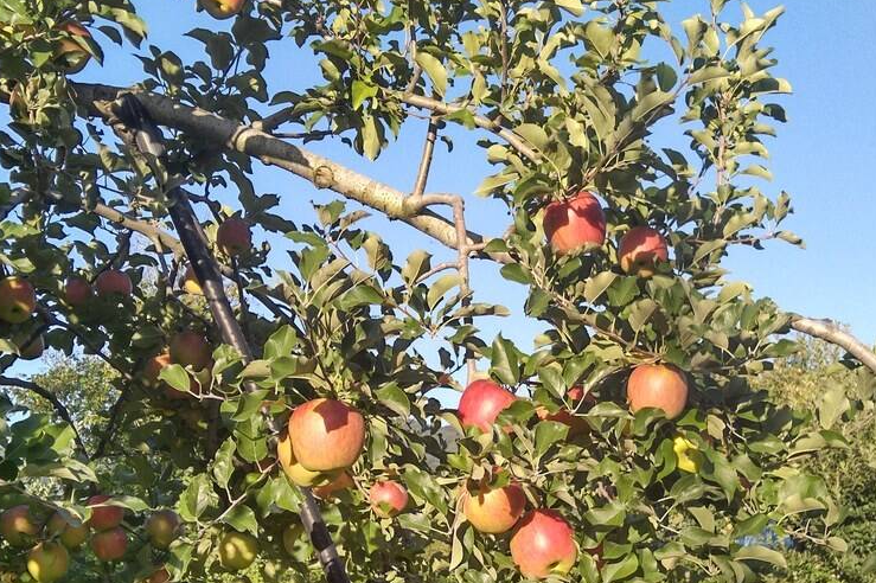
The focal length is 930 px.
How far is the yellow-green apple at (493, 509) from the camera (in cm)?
163.1
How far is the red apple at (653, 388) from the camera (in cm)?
166.4
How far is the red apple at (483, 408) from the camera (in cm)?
174.7
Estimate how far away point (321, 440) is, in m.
1.715
